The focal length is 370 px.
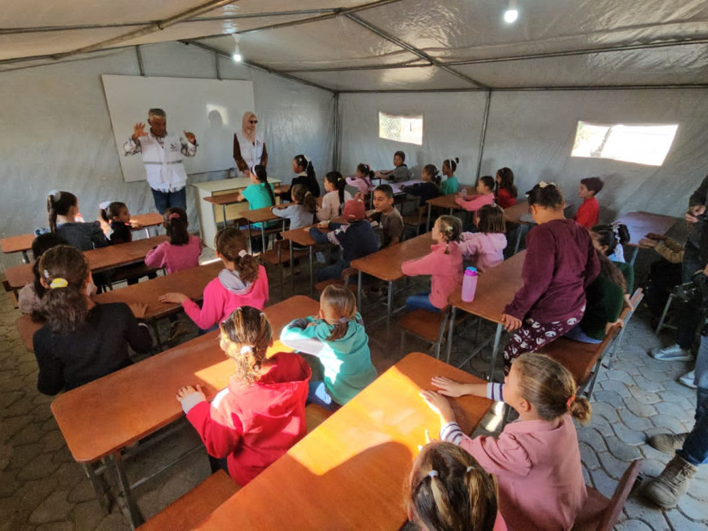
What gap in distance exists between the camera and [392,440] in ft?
4.34

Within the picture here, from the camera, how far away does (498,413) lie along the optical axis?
2.53 meters

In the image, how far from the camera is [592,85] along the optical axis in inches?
190

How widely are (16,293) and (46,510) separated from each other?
5.76 feet

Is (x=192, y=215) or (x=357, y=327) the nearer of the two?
(x=357, y=327)

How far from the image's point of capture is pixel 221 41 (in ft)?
17.1

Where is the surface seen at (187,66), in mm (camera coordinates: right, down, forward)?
(-2586, -3075, 5645)

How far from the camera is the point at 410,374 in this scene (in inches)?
65.0

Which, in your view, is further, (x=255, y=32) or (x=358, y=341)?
(x=255, y=32)

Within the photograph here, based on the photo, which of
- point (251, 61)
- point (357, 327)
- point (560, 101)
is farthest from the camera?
point (251, 61)

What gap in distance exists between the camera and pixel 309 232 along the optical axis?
145 inches

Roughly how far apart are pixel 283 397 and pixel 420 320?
1.60 metres

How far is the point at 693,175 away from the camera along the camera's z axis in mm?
4450

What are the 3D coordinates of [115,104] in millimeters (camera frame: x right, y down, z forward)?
(-3344, -2257, 5068)

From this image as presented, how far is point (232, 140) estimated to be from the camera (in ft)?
20.8

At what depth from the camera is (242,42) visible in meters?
5.06

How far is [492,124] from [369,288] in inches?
163

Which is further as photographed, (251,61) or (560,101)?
(251,61)

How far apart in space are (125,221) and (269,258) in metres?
1.43

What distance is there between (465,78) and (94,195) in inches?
218

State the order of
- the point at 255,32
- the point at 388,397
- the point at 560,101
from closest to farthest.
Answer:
the point at 388,397 → the point at 255,32 → the point at 560,101

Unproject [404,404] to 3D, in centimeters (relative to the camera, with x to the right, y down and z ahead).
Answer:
(20, 55, 148)

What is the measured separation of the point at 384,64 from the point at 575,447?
17.1 feet
